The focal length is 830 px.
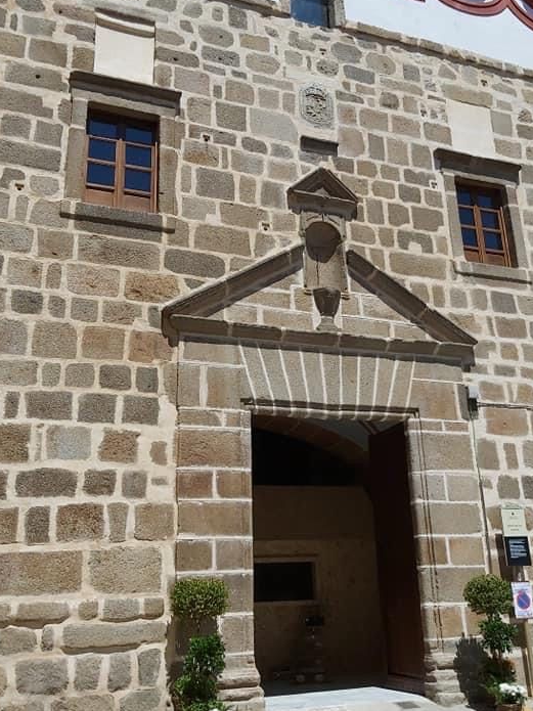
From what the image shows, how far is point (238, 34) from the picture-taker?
26.5 feet

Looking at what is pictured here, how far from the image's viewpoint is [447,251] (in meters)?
8.23

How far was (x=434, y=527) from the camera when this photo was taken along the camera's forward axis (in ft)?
23.6

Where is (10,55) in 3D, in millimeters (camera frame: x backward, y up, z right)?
(-7020, 2555, -2179)

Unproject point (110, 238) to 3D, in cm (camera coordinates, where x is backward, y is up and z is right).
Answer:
(-683, 96, -128)

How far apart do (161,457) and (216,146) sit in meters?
2.95

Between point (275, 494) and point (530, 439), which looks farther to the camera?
point (275, 494)

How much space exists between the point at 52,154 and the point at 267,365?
251cm

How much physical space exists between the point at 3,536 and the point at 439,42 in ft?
22.7

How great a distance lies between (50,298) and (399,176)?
3.80 meters

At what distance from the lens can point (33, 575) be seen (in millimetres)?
5899

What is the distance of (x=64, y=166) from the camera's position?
6878 millimetres

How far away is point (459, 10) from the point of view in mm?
9459

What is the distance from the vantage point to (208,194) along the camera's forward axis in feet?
24.2

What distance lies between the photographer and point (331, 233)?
7.73 m

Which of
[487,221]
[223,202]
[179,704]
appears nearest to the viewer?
[179,704]

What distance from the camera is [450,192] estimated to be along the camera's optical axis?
8.52 meters

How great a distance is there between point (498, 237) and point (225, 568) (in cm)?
468

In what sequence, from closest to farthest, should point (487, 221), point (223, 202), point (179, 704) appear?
point (179, 704), point (223, 202), point (487, 221)

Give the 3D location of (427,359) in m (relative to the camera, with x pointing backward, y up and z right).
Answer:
(-7.70, -0.04, 1.51)

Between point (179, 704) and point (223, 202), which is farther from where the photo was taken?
point (223, 202)

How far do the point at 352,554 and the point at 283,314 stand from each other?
417cm
